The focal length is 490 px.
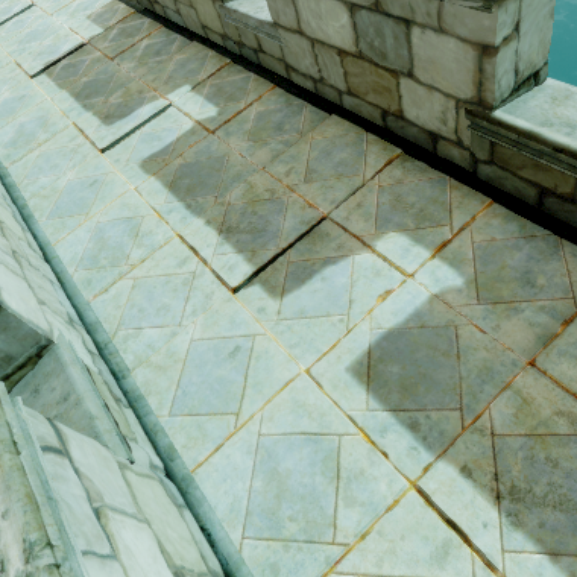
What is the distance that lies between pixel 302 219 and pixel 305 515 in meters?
2.03

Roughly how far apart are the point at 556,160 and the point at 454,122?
742 millimetres

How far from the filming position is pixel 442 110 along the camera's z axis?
10.5ft

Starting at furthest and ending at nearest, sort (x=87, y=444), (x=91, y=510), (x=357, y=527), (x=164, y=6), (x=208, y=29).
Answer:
(x=164, y=6), (x=208, y=29), (x=357, y=527), (x=87, y=444), (x=91, y=510)

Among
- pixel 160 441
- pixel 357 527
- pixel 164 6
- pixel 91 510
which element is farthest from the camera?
pixel 164 6

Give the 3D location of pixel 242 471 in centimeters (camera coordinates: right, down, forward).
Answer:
(-25, 102, 279)

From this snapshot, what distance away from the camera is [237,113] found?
15.5 feet

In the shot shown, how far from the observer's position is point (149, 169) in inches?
184

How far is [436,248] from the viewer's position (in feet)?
10.6

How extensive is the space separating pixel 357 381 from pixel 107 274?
227cm

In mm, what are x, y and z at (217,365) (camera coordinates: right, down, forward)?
(-455, 491, 3211)

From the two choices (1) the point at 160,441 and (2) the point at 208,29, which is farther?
(2) the point at 208,29

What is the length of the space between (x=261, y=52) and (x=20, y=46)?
4.73 metres

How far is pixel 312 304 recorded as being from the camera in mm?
3295

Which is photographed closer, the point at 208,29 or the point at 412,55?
the point at 412,55

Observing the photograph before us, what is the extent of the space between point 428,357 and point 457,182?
1394 millimetres

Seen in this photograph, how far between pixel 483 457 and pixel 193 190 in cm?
309

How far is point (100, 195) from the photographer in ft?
15.1

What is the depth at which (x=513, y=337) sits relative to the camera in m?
2.77

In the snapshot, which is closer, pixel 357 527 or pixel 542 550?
pixel 542 550

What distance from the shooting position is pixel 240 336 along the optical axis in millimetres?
3280

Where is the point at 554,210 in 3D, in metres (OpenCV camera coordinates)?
(1.68, -0.50, 2.99)

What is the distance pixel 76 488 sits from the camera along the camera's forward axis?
179 cm
